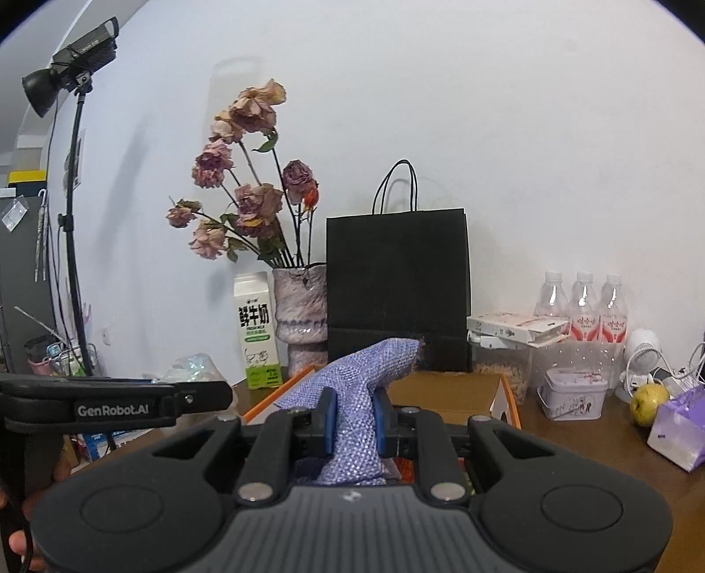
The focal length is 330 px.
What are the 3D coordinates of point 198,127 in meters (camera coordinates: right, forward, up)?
(-0.481, 0.806, 0.590)

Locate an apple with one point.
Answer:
(648, 397)

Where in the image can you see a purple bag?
(679, 423)

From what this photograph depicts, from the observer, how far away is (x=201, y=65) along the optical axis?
75.9 centimetres

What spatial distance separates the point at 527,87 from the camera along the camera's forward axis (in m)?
0.45

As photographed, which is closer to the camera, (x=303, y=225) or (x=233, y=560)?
(x=233, y=560)

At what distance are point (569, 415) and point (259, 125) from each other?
0.65 m

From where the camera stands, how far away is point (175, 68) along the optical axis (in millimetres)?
808

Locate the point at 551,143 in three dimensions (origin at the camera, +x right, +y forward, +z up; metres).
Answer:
(0.369, 0.468, 0.326)

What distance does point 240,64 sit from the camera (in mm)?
700

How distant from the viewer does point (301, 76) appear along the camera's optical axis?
2.096ft

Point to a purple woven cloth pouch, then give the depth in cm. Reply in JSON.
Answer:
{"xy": [359, 397], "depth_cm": 11.6}

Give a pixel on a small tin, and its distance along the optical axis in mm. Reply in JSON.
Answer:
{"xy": [573, 392], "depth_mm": 421}

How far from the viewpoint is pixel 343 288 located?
1.926 ft

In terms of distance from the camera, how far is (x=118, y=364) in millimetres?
1294

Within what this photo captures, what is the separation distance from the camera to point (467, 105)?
0.52 m

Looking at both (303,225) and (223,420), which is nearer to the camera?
(223,420)

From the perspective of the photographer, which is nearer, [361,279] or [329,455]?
[329,455]

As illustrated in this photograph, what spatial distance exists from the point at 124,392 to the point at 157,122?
4.099 feet

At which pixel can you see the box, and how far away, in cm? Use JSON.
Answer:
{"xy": [507, 399], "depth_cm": 40.9}

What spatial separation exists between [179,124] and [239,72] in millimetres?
291

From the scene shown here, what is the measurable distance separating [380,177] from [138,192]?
0.96m
